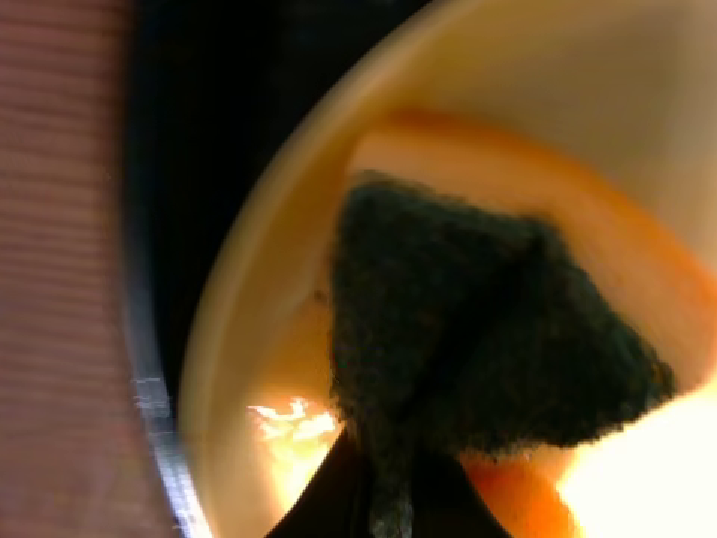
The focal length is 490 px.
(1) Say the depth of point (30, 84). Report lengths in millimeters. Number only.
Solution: 91
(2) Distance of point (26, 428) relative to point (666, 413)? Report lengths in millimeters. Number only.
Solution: 143
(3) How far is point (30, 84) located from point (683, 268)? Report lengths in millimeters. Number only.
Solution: 128
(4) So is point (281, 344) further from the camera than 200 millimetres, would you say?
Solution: no
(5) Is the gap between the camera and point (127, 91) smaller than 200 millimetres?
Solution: yes
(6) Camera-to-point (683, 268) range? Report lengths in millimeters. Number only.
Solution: 92
